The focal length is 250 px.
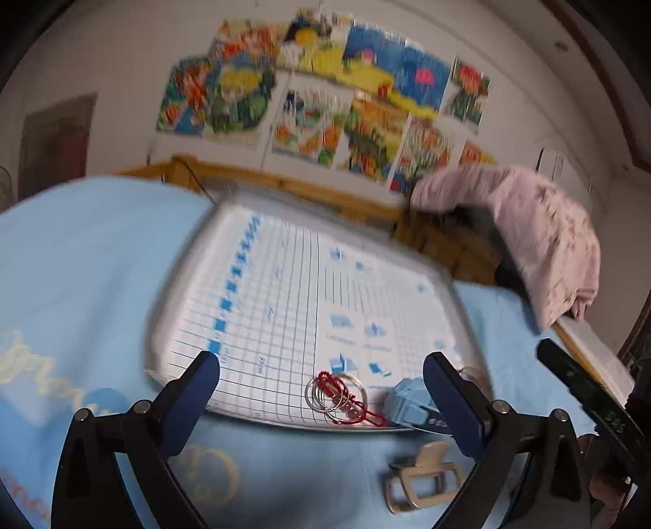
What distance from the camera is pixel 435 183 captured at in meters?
0.88

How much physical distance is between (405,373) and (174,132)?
46.67 inches

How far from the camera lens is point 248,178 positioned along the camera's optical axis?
0.93 meters

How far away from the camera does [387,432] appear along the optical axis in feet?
0.61

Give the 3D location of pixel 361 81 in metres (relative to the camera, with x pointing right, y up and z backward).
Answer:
(0.164, 0.847, -0.791)

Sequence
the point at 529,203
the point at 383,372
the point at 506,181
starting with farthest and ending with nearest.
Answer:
the point at 506,181
the point at 529,203
the point at 383,372

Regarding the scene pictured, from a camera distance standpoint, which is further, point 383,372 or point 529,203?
point 529,203

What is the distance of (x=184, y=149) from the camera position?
85.3 centimetres

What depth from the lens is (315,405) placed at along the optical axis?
0.18m

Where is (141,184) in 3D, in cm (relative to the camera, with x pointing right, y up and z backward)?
(-24.8, 13.6, -25.9)

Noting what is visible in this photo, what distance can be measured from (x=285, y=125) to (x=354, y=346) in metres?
0.97

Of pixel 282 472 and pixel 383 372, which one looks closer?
pixel 282 472

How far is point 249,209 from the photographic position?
11.94 inches

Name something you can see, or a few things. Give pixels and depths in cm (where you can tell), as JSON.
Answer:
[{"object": "grid-printed sheet", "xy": [293, 285], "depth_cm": 25.1}, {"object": "metal buckle", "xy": [423, 480]}, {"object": "tray", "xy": [171, 293], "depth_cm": 16.7}, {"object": "blue watch", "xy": [407, 403], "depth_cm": 17.1}]

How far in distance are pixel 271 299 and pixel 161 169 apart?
84.9 centimetres

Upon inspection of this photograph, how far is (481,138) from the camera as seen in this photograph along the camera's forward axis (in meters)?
0.94

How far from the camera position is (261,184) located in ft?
3.11

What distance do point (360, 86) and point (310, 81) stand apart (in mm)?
210
